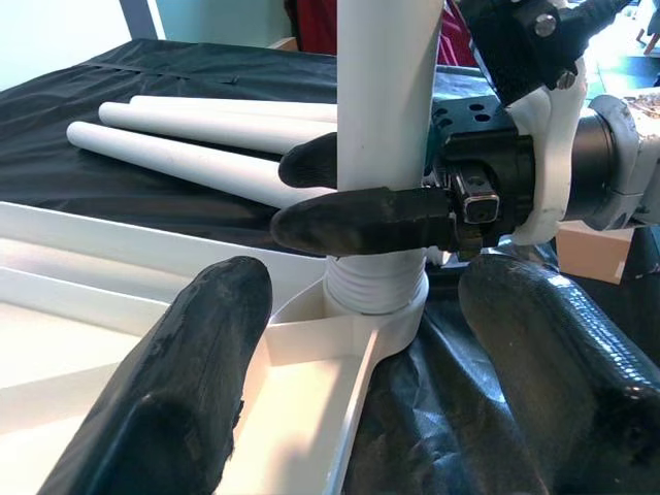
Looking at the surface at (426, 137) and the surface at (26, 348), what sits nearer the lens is the surface at (426, 137).
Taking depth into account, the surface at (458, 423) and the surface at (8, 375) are 222 millimetres apart.
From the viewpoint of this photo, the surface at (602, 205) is 187 millimetres away.
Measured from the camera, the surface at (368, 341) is 213 millimetres away.
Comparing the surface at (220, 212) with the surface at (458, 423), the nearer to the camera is the surface at (458, 423).
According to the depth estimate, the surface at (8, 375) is 203 millimetres from the camera.
